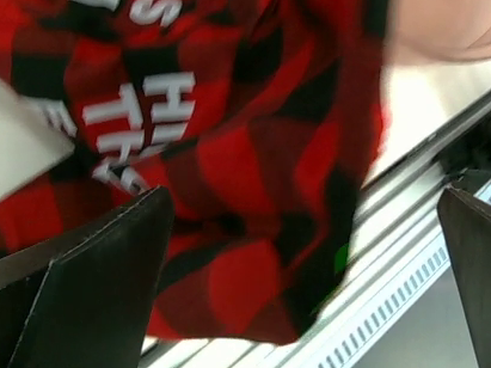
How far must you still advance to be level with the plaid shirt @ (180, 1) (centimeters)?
roughly 22.3cm
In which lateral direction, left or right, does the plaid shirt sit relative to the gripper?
left
